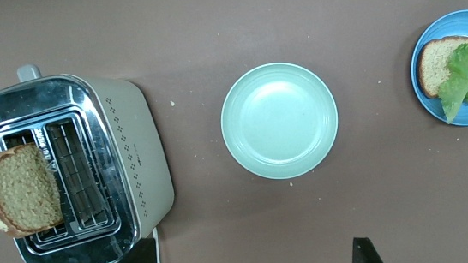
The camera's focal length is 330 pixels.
Based on the wrist camera, what up or down move of the end effector aligns it with the toaster at pixel (92, 128)? Use millimetres. Positive means up. +30
What is the depth gap between the gripper fingertips and the toaster at pixel (92, 128), along the approach direction only? Use millimetres. 242
Looking down from my wrist, is the toaster at pixel (92, 128) off to my left? Yes.
